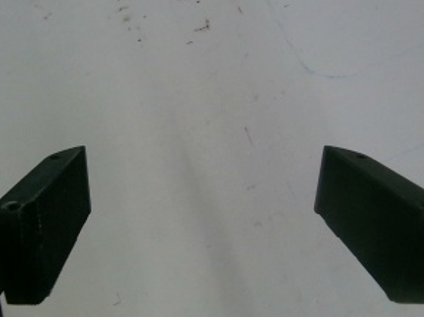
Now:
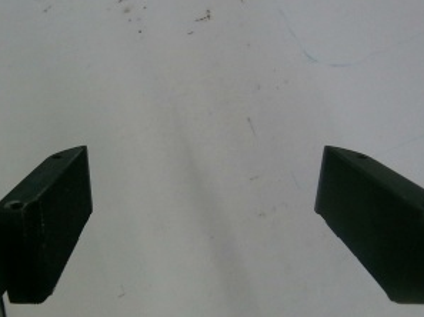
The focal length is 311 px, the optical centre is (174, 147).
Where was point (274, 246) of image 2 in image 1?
[270, 255]
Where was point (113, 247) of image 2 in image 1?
[110, 255]
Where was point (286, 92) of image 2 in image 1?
[283, 102]
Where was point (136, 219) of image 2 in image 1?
[133, 227]
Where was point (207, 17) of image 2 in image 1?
[206, 27]
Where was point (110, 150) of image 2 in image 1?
[108, 158]
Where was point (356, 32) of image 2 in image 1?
[352, 44]
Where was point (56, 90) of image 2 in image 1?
[55, 97]
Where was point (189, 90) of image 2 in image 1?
[187, 99]
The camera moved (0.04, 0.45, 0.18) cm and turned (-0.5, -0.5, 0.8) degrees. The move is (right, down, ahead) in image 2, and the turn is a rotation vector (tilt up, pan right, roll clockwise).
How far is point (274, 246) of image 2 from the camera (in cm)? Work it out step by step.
Match in image 1: (270, 255)
Lens distortion: small
Corrected for the turn = (270, 255) rotated by (0.5, 0.5, -0.8) degrees = (274, 251)
Shift in y = 251 − 246 = 5 px, too small to triangulate
Estimated depth ≈ 22.1 cm
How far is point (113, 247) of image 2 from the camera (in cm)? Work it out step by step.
Match in image 1: (110, 255)
Lens distortion: small
Corrected for the turn = (110, 255) rotated by (0.5, 0.5, -0.8) degrees = (114, 253)
Shift in y = 253 − 247 = 6 px, too small to triangulate
Estimated depth ≈ 22.5 cm
